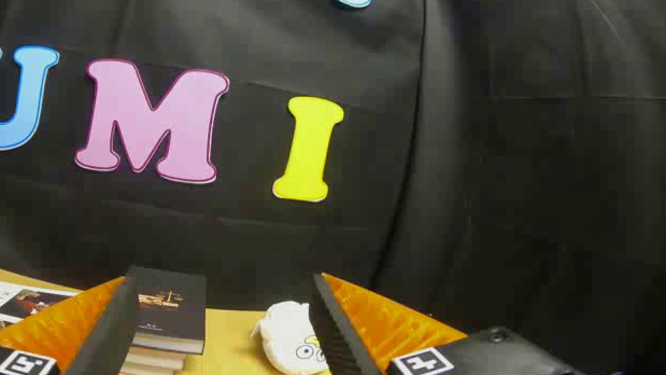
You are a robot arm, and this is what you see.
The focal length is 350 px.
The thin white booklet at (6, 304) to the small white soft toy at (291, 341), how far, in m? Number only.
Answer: 0.52
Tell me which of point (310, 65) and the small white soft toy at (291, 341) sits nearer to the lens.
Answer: small white soft toy at (291, 341)
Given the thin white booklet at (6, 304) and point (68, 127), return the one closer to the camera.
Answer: thin white booklet at (6, 304)
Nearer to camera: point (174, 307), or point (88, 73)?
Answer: point (174, 307)
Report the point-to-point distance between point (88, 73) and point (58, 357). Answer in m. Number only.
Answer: 0.87
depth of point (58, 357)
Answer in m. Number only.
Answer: 0.07
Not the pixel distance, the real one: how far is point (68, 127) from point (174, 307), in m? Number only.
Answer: 0.57
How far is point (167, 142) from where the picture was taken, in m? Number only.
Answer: 0.79
